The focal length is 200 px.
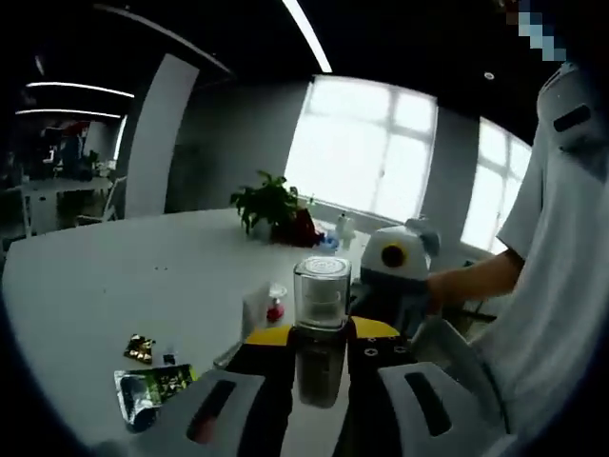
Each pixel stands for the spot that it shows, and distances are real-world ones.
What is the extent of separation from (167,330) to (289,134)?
8.495 feet

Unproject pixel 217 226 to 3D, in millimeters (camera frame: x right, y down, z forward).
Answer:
(-529, -14, 1090)

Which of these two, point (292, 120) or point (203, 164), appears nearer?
point (292, 120)

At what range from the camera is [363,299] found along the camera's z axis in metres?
0.198

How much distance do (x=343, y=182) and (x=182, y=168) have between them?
2.696 m

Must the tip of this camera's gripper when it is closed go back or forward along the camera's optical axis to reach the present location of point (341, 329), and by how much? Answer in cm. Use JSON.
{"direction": "back", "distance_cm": 2.6}

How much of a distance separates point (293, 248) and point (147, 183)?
8.267ft

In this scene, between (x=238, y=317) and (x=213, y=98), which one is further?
(x=213, y=98)

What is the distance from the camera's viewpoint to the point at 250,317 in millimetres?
233

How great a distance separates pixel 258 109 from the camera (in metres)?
2.491

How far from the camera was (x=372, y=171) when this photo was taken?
2.301 metres

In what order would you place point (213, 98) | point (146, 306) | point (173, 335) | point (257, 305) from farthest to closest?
point (213, 98), point (146, 306), point (173, 335), point (257, 305)

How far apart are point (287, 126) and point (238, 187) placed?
1.100 m

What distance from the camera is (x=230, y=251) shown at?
79.6cm

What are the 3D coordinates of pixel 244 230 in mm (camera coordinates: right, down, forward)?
(-374, 13, 1130)

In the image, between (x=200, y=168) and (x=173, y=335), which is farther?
(x=200, y=168)

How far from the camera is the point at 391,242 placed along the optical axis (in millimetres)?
189

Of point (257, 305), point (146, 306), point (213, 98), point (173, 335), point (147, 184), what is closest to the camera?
point (257, 305)

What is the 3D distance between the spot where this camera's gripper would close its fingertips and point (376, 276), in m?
0.115

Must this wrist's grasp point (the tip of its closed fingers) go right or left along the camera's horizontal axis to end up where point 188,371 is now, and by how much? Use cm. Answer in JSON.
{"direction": "left", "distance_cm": 20.5}

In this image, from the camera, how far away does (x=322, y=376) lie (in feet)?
0.326

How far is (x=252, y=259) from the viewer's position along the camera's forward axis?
0.777m

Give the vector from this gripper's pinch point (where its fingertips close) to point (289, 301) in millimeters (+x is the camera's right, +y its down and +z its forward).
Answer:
(-52, 162, 437)

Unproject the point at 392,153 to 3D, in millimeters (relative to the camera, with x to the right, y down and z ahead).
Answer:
(1023, -911, 2192)

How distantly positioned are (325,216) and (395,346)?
2.467m

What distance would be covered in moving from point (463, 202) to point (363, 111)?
1707 millimetres

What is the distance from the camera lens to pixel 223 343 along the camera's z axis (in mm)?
337
